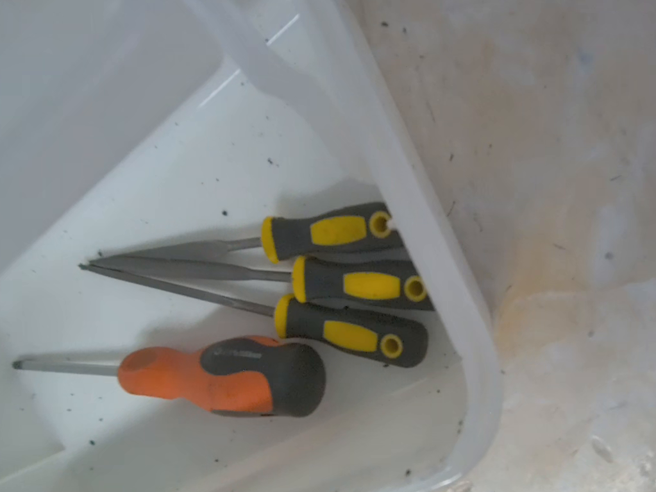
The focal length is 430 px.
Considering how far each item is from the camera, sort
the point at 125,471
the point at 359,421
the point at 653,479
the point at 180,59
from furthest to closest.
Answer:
the point at 125,471 > the point at 180,59 > the point at 359,421 > the point at 653,479

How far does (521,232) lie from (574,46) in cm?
5.6

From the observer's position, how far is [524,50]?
140mm

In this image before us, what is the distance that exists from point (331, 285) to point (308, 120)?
62mm

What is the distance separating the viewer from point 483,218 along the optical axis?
0.148 m

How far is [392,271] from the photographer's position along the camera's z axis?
145mm

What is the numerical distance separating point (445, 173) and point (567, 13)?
0.058 m

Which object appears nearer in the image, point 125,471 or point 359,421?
point 359,421

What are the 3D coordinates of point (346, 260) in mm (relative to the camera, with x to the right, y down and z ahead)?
(8, 6, 159)

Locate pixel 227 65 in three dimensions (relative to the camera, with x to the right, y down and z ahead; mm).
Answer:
(-37, -65, 192)

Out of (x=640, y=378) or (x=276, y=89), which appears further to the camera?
(x=276, y=89)

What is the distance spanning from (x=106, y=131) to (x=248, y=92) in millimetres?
76

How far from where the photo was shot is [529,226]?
0.141 meters

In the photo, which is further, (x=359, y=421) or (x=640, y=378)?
(x=359, y=421)

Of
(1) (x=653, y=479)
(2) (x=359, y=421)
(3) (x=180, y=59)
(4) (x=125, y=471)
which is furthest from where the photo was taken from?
(4) (x=125, y=471)

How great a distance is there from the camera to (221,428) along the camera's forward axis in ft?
0.688

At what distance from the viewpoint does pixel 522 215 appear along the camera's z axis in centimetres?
14.2

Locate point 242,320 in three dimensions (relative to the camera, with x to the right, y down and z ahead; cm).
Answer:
(-3.6, 3.2, 20.0)

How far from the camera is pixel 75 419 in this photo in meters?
0.255

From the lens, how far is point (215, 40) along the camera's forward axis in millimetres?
194

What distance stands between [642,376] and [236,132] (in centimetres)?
17.6

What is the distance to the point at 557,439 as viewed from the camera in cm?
13.9

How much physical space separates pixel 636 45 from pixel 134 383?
0.220 m
